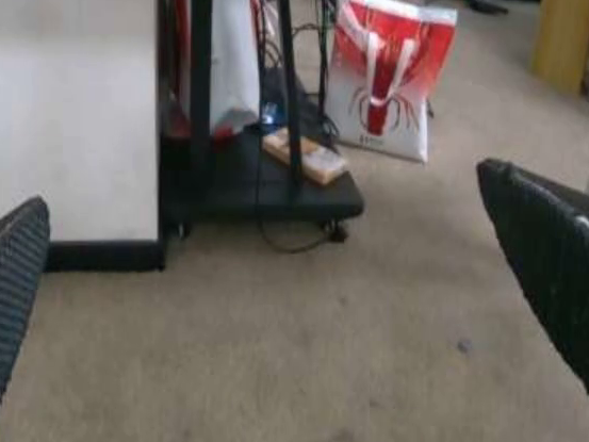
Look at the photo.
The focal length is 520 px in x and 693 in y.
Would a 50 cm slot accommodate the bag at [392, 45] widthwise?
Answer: Yes
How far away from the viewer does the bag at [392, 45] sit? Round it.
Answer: 130 cm
